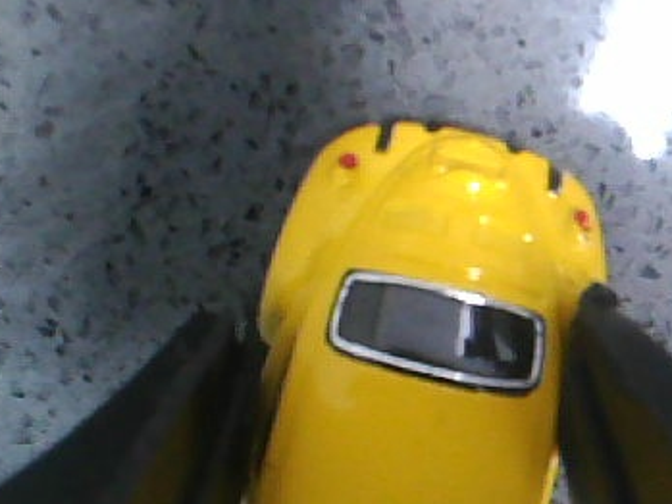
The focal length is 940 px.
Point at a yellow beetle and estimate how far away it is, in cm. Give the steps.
Position in the image: (438, 254)
Endpoints: (266, 377), (556, 449)
Span in the image = sqrt((556 - 266)^2 + (449 - 377)^2) = 299 px
Physical span: about 3.7 cm
Depth = focal length * physical span / span in the image = 940 * 3.7 / 299 = 11.6 cm
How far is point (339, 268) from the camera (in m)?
0.115
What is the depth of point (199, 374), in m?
0.100
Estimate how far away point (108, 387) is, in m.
0.155
